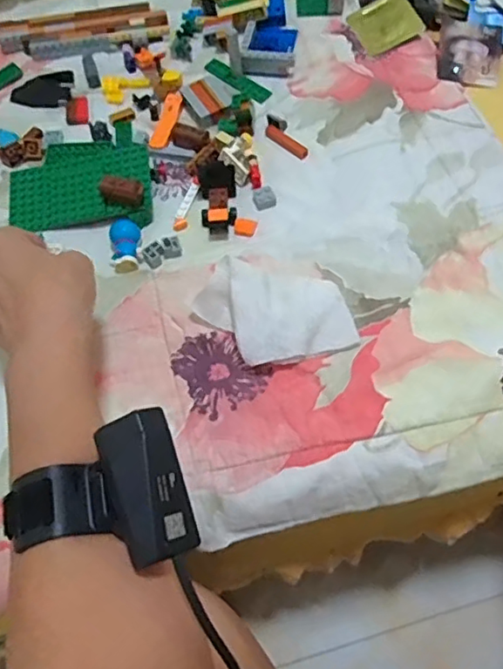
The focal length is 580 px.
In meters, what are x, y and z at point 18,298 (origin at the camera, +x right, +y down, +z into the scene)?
(-0.138, -0.021, 0.346)

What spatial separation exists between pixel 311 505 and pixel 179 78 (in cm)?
42.2

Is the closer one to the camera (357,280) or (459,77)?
(357,280)

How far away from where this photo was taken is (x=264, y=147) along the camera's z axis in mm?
529

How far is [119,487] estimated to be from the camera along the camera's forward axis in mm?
276

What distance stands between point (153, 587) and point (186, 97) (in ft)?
1.471

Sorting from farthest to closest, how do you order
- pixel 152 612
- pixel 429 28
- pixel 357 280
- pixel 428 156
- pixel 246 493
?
pixel 429 28, pixel 428 156, pixel 357 280, pixel 246 493, pixel 152 612

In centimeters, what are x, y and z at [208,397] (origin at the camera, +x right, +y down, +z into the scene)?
(-3.1, 4.6, 41.9)

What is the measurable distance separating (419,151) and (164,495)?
387 mm

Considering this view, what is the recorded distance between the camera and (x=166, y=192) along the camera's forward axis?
517 mm

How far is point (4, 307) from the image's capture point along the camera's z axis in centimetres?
35.2

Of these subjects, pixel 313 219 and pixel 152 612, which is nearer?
pixel 152 612

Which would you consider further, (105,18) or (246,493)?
(105,18)

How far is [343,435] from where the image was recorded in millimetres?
406

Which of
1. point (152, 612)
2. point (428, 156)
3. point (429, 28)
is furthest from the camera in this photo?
point (429, 28)

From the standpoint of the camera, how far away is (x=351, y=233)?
480 millimetres

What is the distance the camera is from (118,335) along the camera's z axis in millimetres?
448

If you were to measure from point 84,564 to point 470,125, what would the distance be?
0.477m

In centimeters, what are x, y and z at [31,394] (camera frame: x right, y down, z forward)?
(-11.6, 3.2, 30.8)

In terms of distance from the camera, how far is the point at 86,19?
0.607m

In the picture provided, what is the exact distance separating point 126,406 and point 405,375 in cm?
20.2

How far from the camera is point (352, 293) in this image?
1.495ft

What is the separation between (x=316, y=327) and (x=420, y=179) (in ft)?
0.575
